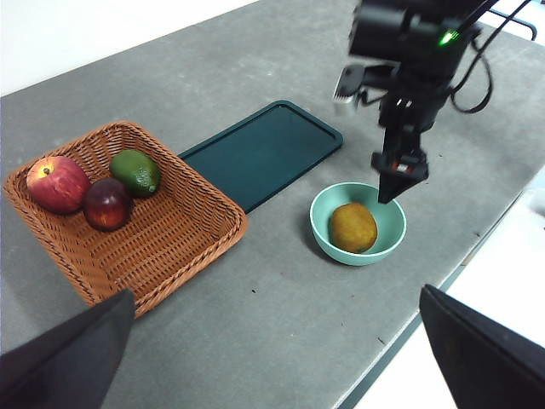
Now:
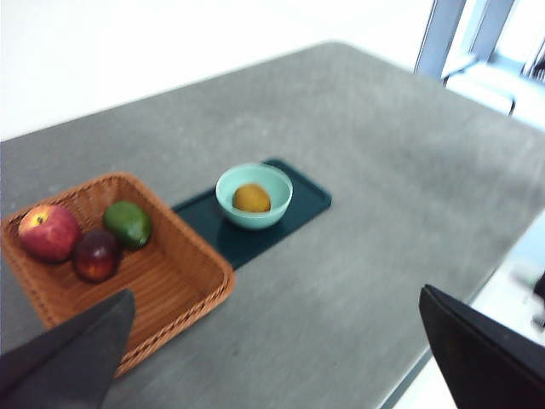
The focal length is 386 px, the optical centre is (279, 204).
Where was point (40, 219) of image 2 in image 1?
[46, 170]
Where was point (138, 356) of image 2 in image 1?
[157, 296]
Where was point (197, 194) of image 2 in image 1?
[205, 140]
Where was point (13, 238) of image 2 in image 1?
[22, 190]
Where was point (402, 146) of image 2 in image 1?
hidden
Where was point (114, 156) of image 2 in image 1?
[116, 105]
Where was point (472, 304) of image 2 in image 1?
[490, 236]
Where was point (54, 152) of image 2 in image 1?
[55, 104]
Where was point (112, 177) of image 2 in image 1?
[115, 126]
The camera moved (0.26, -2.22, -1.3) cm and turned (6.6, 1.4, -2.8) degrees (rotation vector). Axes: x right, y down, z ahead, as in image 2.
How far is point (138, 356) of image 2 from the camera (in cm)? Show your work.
Same point in image 1: (157, 296)
Lens distortion: small
Corrected for the turn = (157, 296) rotated by (-6.6, -1.4, 2.8) degrees = (136, 339)
Parallax in y = 339 - 356 = -17 px
Pixels from centre = 339 - 204 = 135 px
Depth = (focal length · move down - pixels from centre · move ahead) / parallax = (386 · (-2.22) - 135 · (-1.3)) / (-17) = (-856.92 - (-175.5)) / (-17) = -681.42 / (-17) = 40.1 cm
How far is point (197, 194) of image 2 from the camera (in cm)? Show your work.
Same point in image 1: (205, 140)
Lens distortion: small
Corrected for the turn = (205, 140) rotated by (-6.6, -1.4, 2.8) degrees = (198, 181)
Parallax in y = 181 - 194 = -13 px
Pixels from centre = 181 - 204 = -23 px
Depth = (focal length · move down - pixels from centre · move ahead) / parallax = (386 · (-2.22) - (-23) · (-1.3)) / (-13) = (-856.92 - 29.9) / (-13) = -886.82 / (-13) = 68.2 cm
